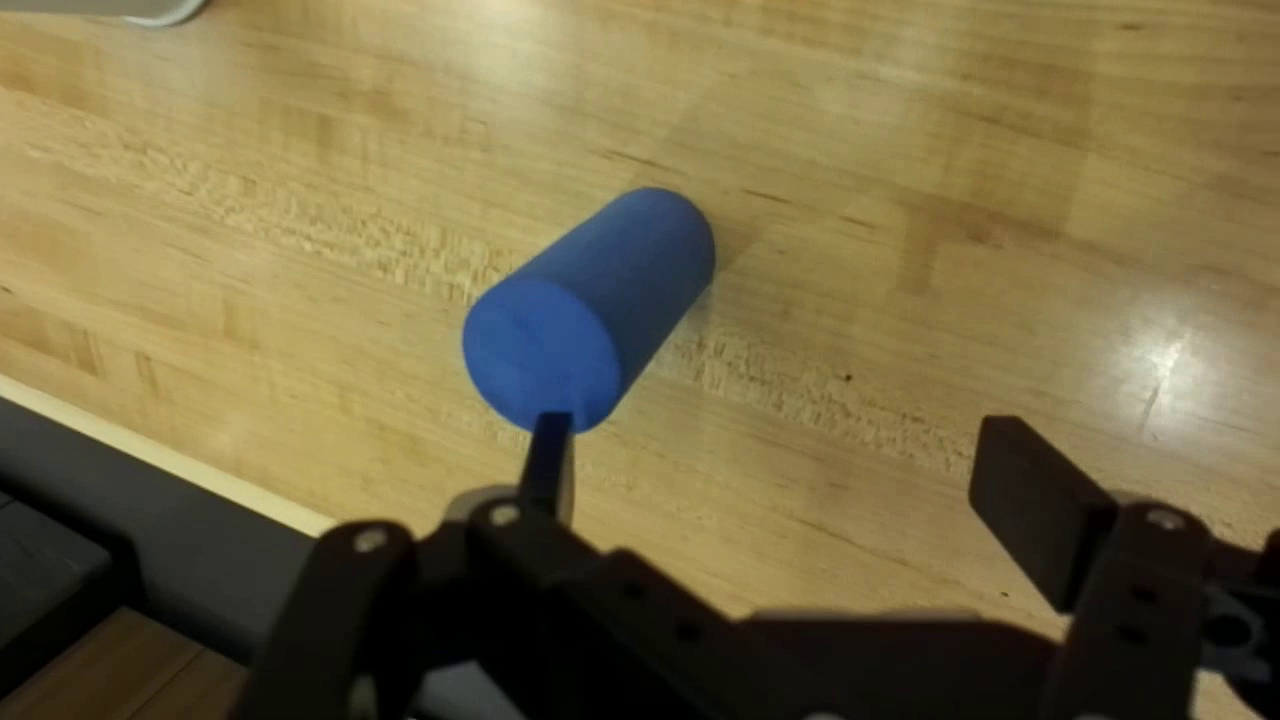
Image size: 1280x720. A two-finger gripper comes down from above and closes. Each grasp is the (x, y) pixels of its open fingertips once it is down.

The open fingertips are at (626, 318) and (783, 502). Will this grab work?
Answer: No

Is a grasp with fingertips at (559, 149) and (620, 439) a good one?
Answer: Yes

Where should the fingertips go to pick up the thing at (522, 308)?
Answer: [[516, 216], [676, 404]]

